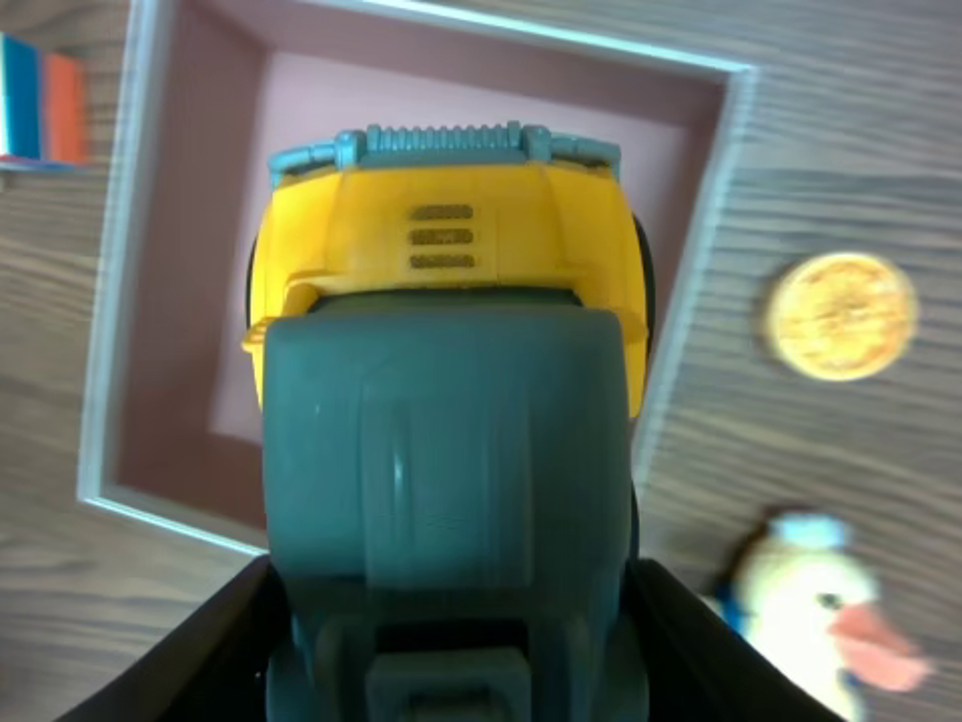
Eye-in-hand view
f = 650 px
Q1. Tell me the width of the small gold round toy near (844, 303) in the real world. Report lengths in mm. A rough figure will do. Write numbers in words.
A1. Fifty-six millimetres

Q2. What's the distance from my viewpoint to the small gold round toy near (844, 303) (mm)? A rough figure will do. Write numbers in words.
A2. Two hundred fifty-four millimetres

